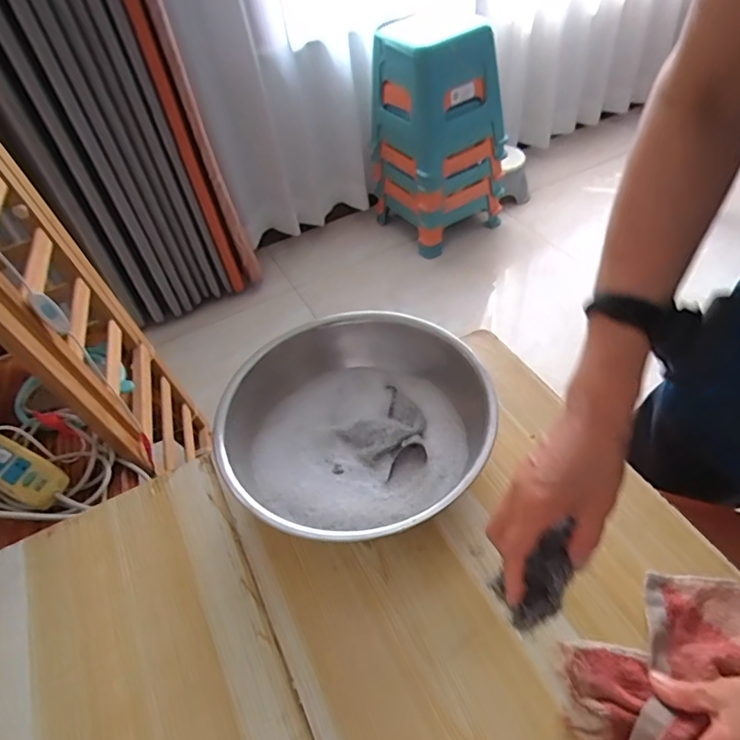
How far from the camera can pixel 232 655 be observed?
0.469 meters

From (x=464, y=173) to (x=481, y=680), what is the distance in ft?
4.583

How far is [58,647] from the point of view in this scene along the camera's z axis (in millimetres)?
491

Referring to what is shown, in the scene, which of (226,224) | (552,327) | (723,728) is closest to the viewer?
(723,728)

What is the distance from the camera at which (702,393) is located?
59.1cm

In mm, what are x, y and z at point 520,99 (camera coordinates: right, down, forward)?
(523, -935, 1801)

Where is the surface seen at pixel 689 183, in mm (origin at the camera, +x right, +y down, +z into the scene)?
(213, -124, 342)

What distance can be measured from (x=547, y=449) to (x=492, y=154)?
4.543 feet

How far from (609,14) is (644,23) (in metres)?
0.166

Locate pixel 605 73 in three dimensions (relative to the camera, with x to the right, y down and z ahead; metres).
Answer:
(0.856, -1.078, 1.885)

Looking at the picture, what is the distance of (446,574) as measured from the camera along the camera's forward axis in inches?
19.47

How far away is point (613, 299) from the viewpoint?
1.219 ft

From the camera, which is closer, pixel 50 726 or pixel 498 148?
pixel 50 726

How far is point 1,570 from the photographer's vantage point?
1.800ft

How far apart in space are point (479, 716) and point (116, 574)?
0.374 m

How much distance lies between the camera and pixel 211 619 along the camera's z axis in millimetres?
492

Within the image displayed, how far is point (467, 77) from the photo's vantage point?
1372 millimetres

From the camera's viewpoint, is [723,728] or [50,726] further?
[50,726]

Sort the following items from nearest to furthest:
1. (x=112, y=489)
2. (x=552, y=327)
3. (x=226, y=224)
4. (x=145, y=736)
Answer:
1. (x=145, y=736)
2. (x=112, y=489)
3. (x=552, y=327)
4. (x=226, y=224)

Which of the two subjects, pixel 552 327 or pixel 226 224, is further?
pixel 226 224

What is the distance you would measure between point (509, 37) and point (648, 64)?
0.632 metres

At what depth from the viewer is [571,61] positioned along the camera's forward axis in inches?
69.57

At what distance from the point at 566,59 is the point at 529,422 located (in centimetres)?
166.8
